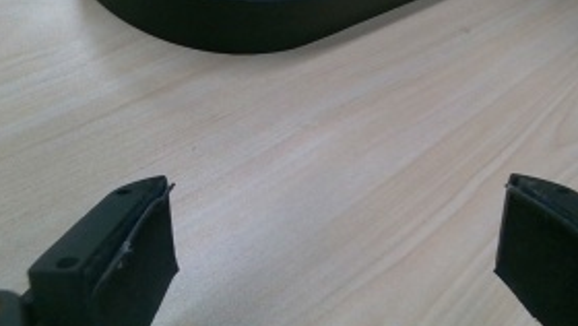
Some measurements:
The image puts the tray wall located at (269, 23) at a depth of 19.0cm.
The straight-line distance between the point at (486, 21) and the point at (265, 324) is 21.8cm.
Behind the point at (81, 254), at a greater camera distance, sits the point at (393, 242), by 10.0cm.
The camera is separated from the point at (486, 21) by 26.1cm.
